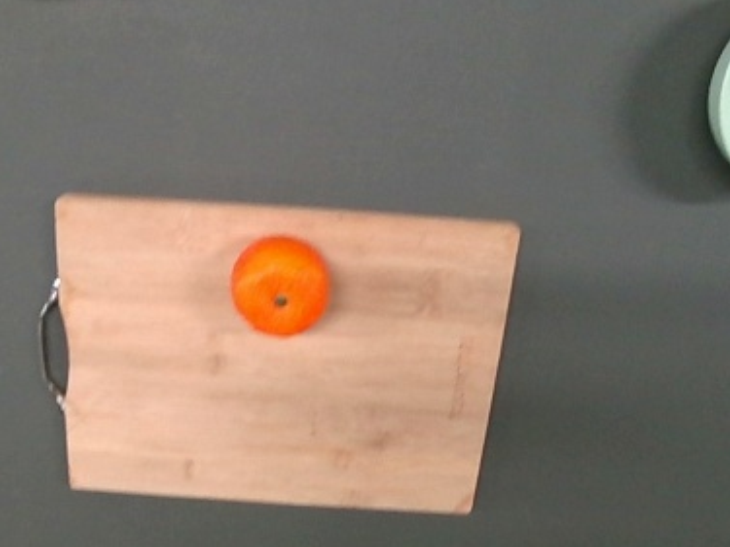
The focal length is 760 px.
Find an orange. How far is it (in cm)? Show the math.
Position in the image: (281, 277)
Endpoints: (281, 236), (281, 335)
Size in the image = 335 − 236 = 99 px
True size ≈ 6.9 cm
Distance from the camera = focal length × true size / size in the image = 760 × 6.9 / 99 = 53.0 cm
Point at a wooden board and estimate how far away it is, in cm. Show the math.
Position in the image: (363, 411)
Endpoints: (68, 342), (496, 368)
Size in the image = √((496 − 68)² + (368 − 342)²) = 429 px
True size ≈ 32.3 cm
Distance from the camera = focal length × true size / size in the image = 760 × 32.3 / 429 = 57.2 cm
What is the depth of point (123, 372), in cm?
57.9
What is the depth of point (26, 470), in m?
0.62
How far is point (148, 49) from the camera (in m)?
0.51
